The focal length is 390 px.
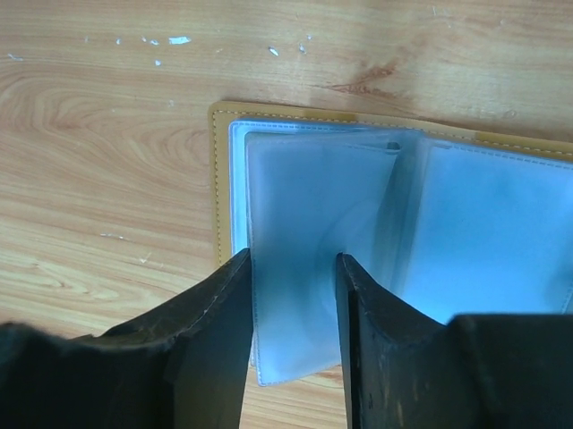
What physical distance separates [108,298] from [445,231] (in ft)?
0.587

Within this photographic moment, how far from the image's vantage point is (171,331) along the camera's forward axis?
77 millimetres

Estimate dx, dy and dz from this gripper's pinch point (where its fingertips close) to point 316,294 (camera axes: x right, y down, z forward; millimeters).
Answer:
(8, 15, 5)

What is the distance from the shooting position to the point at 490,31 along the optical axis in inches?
4.77

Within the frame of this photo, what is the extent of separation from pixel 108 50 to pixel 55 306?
15.2cm

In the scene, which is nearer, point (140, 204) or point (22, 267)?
point (140, 204)

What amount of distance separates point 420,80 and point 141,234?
144mm

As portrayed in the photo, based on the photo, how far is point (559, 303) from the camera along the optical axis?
0.127 metres

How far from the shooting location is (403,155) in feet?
0.434

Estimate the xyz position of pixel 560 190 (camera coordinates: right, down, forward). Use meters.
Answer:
(0.087, -0.008, 0.115)

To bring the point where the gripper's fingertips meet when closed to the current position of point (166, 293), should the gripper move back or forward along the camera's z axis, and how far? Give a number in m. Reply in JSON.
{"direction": "forward", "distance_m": 0.054}

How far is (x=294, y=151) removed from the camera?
0.451ft

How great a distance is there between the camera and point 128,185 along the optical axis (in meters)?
0.183

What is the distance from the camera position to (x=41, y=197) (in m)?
0.200

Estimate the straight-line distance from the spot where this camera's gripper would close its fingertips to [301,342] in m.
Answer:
0.036

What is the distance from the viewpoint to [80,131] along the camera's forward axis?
0.179 metres

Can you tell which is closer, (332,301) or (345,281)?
(345,281)

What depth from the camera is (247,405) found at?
0.727 ft

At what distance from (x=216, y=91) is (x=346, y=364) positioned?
112 millimetres

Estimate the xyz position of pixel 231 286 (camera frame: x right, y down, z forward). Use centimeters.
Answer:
(-1.5, 2.0, 10.9)

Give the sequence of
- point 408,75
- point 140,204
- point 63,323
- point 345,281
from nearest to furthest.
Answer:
point 345,281, point 408,75, point 140,204, point 63,323

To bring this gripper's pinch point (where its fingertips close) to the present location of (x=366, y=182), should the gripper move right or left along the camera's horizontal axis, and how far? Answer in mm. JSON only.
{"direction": "right", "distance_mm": 25}

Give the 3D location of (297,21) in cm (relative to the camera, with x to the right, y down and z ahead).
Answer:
(0.4, -6.9, 13.6)

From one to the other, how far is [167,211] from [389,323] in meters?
0.133

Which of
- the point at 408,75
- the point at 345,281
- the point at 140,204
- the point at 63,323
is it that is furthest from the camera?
the point at 63,323

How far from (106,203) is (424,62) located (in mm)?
155

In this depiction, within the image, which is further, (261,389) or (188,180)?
(261,389)
